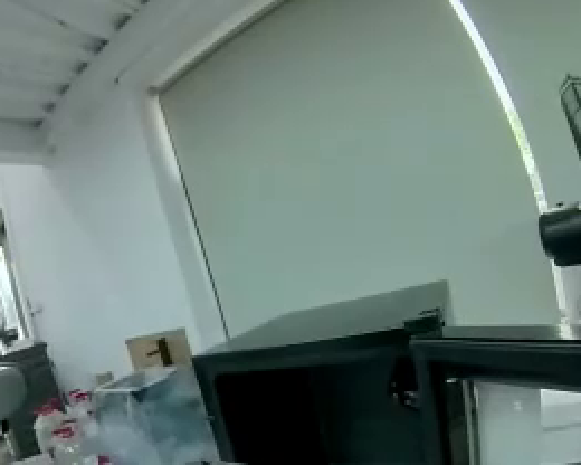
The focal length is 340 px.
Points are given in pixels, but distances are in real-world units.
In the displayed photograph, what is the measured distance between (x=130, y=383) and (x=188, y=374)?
41.5 centimetres

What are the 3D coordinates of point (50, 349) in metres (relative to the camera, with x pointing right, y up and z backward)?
(-2.459, -1.151, -2.783)

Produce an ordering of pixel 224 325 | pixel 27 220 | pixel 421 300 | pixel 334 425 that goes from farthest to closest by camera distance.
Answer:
pixel 27 220
pixel 224 325
pixel 334 425
pixel 421 300

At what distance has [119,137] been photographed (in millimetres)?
2151

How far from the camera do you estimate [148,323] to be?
6.777ft

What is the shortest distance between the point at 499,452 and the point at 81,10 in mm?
2532

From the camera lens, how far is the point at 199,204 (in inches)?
84.17

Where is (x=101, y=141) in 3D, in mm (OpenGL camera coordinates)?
(-1328, 712, -2240)

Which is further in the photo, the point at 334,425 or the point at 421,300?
the point at 334,425

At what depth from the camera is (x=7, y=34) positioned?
1506 mm

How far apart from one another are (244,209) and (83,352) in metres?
1.966

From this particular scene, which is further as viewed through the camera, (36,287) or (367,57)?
(36,287)

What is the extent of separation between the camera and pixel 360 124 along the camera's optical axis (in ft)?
5.622

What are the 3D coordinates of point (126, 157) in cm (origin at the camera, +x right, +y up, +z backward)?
(-107.1, 54.0, -212.5)

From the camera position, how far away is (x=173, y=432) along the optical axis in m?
1.441

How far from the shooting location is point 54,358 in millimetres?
2757

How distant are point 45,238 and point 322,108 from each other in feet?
8.693

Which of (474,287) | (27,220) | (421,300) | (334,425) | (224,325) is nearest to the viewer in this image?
(421,300)

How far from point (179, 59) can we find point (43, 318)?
109.32 inches

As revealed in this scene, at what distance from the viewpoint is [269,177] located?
1.926 m

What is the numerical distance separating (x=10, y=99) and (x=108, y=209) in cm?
120.6

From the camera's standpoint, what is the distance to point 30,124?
2419mm

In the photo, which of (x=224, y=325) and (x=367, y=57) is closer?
(x=367, y=57)
